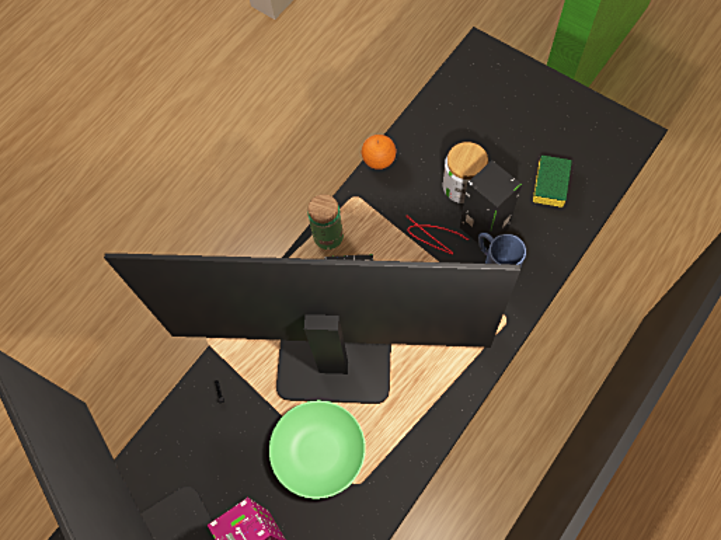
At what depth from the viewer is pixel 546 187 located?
5.251ft

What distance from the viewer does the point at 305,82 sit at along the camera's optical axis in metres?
2.85

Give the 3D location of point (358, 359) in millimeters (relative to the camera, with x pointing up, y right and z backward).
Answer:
(-175, -4, -1495)

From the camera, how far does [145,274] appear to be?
112.3 centimetres

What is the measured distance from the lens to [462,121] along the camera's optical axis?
1710 mm

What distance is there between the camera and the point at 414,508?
7.350 ft

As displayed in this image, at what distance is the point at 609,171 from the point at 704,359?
40.44 inches

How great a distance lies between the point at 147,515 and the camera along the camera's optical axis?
4.588ft

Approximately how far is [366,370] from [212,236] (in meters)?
1.28

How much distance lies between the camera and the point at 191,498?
55.39 inches

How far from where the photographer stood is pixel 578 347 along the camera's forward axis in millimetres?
2408

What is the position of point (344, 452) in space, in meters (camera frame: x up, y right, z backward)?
(-0.341, -0.030, -1.433)

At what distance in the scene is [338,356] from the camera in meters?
1.38

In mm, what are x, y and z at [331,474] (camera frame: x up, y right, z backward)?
(-379, -53, -1417)
